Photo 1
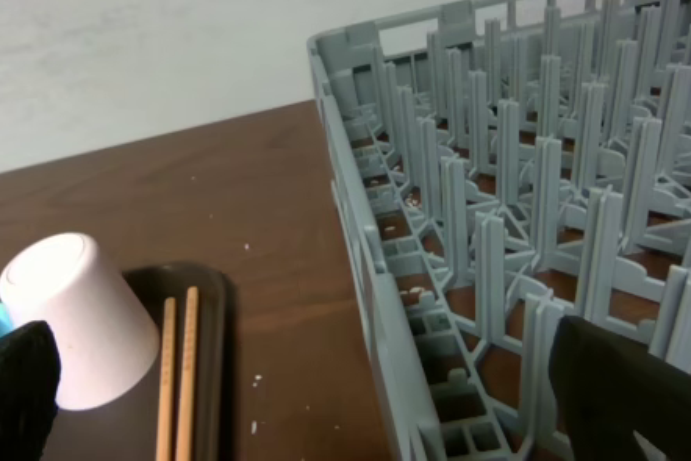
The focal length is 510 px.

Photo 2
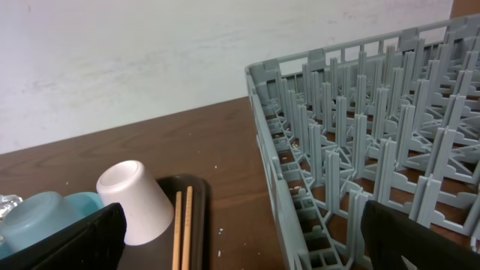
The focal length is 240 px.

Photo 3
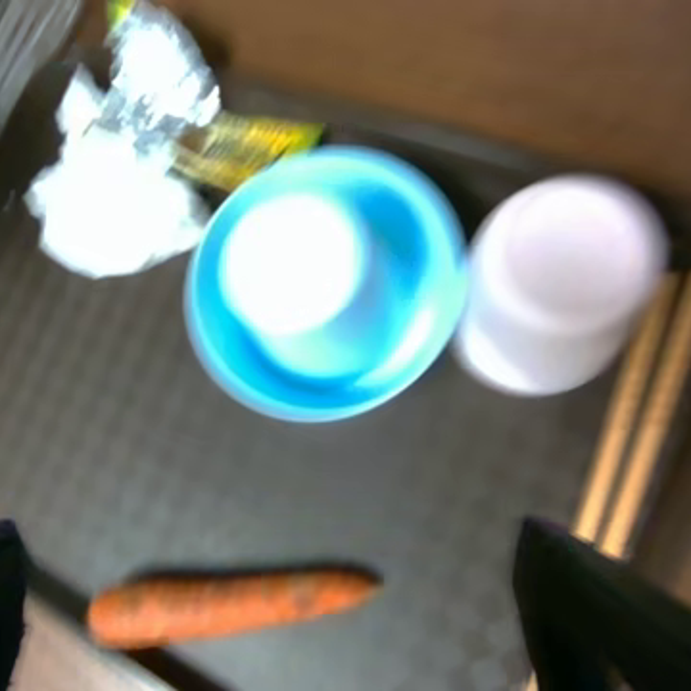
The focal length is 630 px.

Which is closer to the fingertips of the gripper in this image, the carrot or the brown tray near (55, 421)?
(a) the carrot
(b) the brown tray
a

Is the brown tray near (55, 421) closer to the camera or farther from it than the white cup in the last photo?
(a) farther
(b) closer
a

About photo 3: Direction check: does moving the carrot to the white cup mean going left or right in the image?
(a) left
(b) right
b

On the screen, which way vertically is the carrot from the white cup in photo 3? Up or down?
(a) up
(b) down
b

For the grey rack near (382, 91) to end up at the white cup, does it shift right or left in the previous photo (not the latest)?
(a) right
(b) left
b

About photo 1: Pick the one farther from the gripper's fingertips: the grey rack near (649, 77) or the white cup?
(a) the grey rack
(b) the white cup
a

